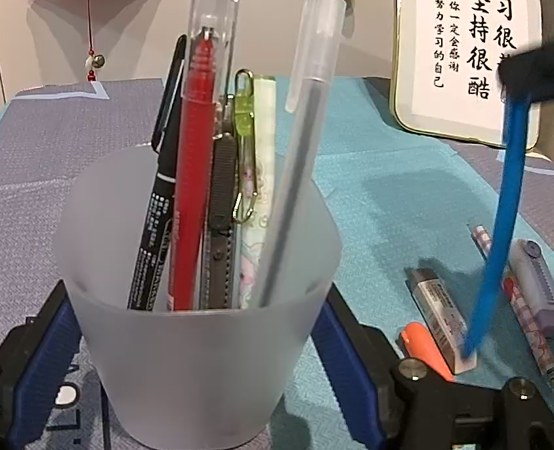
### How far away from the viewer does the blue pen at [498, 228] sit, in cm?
Approximately 16 cm

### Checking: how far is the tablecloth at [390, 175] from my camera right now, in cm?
Approximately 31 cm

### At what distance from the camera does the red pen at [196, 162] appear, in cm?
Approximately 11 cm

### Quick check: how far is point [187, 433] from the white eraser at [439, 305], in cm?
Approximately 14 cm

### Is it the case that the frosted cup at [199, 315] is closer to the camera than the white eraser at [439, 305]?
Yep

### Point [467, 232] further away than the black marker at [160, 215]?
Yep

